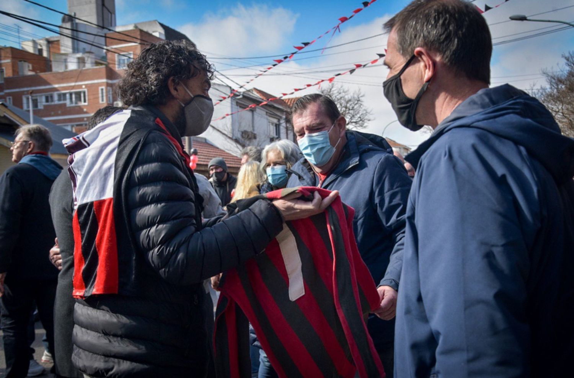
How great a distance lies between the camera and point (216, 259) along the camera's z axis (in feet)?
5.58

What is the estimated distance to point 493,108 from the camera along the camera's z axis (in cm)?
117

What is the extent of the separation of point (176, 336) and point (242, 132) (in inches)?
1139

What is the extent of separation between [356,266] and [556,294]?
0.95m

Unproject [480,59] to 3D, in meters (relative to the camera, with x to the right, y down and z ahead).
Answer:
(0.57, -0.38, 1.32)

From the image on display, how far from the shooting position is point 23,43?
4991 cm

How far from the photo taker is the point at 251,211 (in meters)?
1.80

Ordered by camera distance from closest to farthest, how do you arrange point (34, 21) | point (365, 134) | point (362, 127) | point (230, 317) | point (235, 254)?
point (235, 254) < point (230, 317) < point (365, 134) < point (34, 21) < point (362, 127)

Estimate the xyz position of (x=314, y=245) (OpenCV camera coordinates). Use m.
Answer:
(0.12, 0.26, 2.01)

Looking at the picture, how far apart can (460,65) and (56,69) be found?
52.0 m

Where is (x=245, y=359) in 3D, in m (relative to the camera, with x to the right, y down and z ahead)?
(-0.19, 0.78, 2.04)

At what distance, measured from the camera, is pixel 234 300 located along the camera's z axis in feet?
6.62

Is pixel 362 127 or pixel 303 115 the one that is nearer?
pixel 303 115

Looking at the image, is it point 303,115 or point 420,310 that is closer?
point 420,310

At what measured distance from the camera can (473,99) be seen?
48.7 inches

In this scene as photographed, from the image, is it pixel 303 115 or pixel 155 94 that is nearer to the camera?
pixel 155 94

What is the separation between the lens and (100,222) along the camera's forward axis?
1.76 m

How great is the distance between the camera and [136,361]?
1729 mm

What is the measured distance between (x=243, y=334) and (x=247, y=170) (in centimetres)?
262

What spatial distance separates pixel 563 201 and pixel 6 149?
1813 centimetres

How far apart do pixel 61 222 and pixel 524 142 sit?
2.43 metres

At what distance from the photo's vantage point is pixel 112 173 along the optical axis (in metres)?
1.77

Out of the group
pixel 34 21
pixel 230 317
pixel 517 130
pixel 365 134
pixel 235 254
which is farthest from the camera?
pixel 34 21
